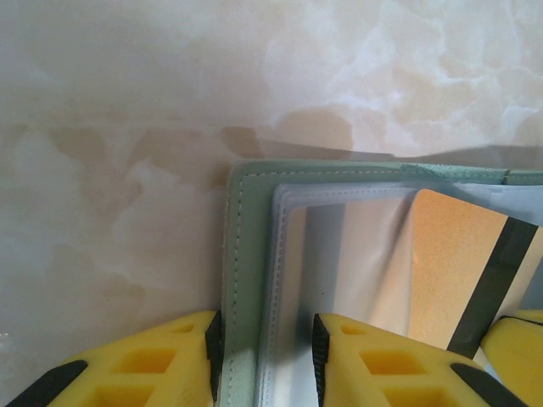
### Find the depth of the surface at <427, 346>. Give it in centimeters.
Roughly 7.0 cm.

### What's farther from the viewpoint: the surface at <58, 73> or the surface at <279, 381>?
Farther: the surface at <279, 381>

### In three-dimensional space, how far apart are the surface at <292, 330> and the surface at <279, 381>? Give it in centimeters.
I'd say 1.6 cm.

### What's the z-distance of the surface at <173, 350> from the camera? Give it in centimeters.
The surface at <173, 350> sits about 6.9 cm away.

